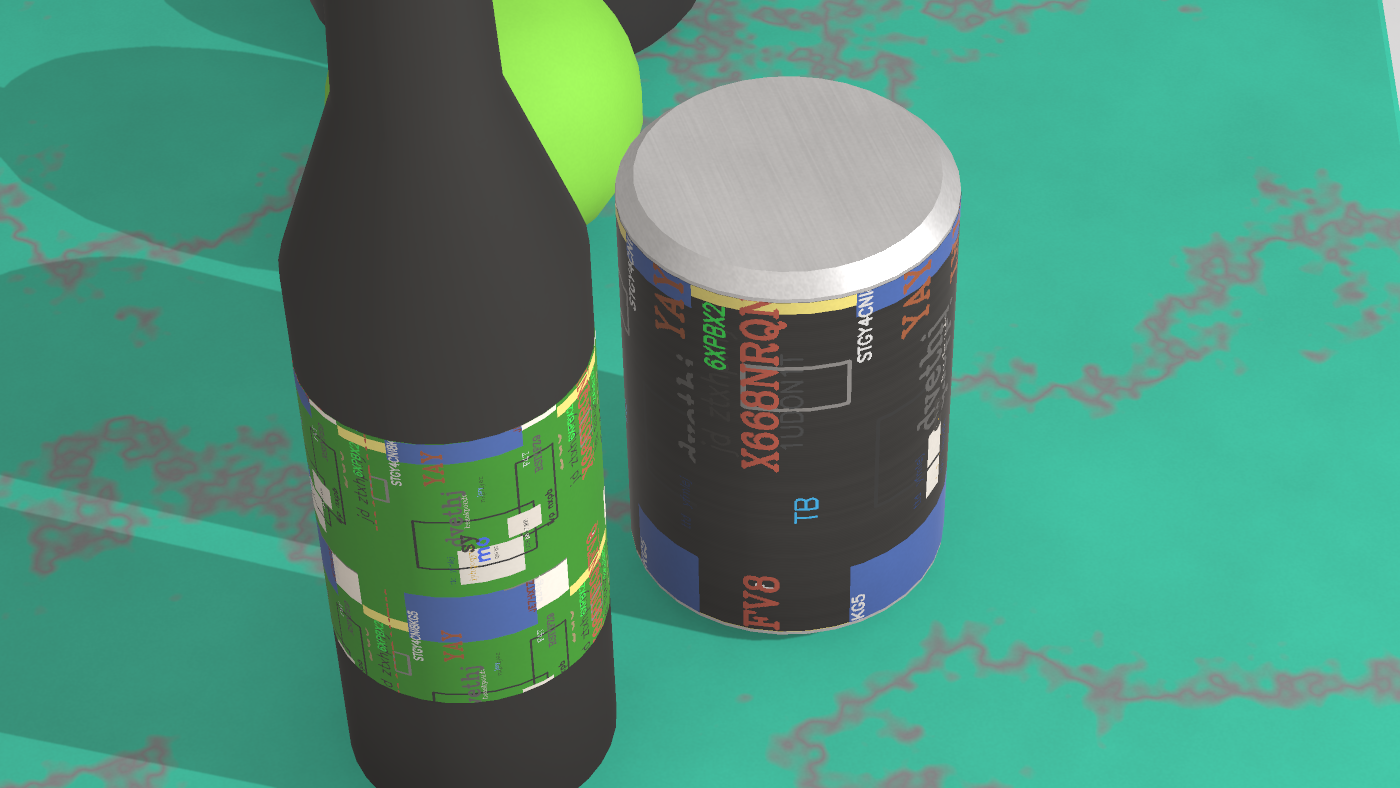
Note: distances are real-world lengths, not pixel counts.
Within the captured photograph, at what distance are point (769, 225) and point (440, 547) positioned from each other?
0.099 meters

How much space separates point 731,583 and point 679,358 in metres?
0.065

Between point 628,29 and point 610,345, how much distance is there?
0.117m

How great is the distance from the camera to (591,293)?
0.582m

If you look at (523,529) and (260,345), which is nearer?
(523,529)

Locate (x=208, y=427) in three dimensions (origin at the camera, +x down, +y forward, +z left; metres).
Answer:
(0.008, 0.740, 0.122)

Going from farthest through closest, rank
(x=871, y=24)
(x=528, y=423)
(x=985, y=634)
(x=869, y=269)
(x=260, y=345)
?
(x=871, y=24) > (x=260, y=345) > (x=985, y=634) > (x=869, y=269) > (x=528, y=423)

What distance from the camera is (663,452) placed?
0.659 meters

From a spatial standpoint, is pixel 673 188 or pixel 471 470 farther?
pixel 673 188

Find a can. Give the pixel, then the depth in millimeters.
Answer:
(787, 350), 621 millimeters

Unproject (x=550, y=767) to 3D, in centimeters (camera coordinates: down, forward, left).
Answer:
(8.0, 64.3, 3.2)

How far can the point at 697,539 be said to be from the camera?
0.668 meters

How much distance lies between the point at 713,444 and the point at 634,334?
2.9 centimetres

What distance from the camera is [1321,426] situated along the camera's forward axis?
73.3 centimetres

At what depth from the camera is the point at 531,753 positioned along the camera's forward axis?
0.636 meters

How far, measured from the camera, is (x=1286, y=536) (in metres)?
0.706

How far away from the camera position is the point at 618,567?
2.306 ft

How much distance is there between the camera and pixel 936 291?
63.2 centimetres
